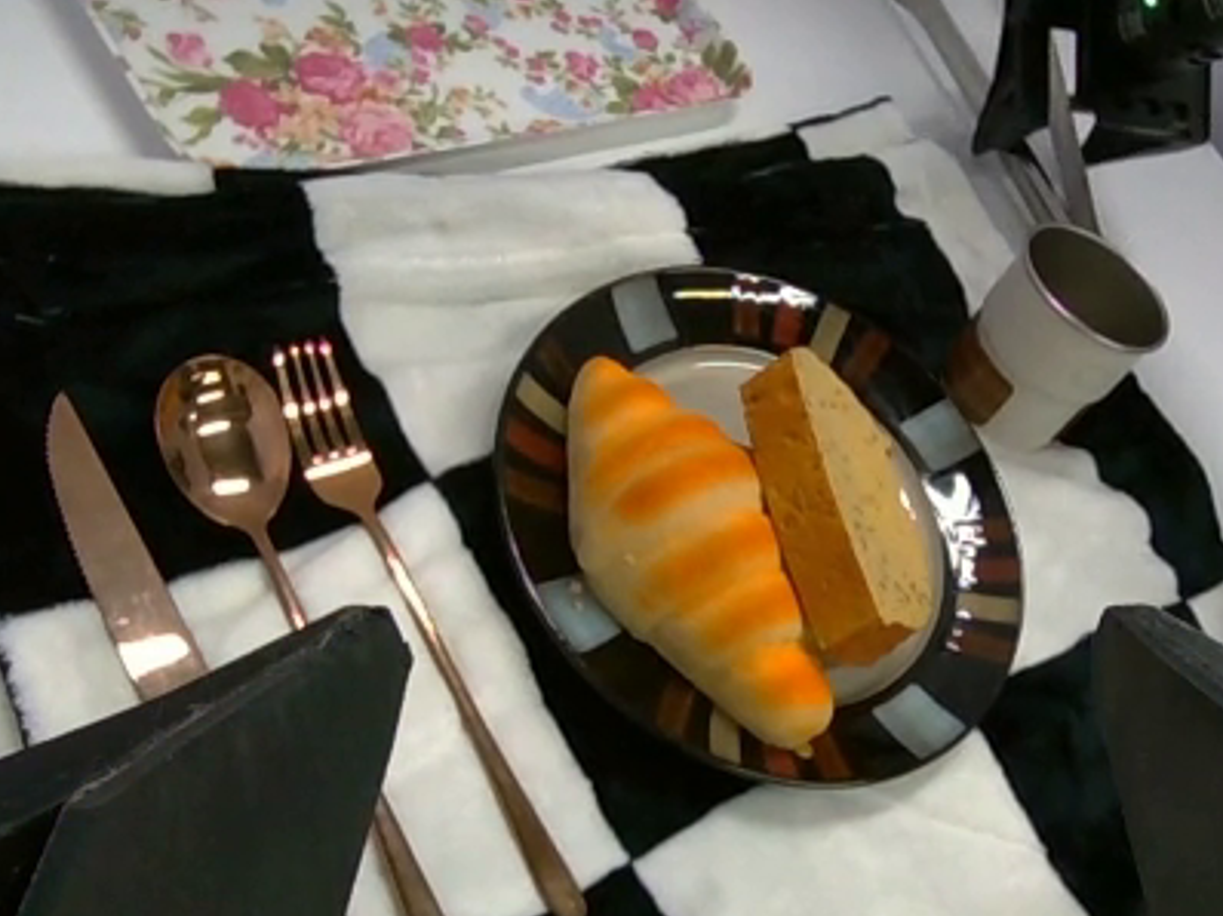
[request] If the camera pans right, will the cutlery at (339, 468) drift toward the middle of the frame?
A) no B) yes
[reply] A
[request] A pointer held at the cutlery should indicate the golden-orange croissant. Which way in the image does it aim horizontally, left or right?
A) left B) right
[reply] B
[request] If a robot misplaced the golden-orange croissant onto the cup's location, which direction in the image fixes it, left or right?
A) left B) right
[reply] A
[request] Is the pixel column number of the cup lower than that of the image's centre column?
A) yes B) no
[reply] B
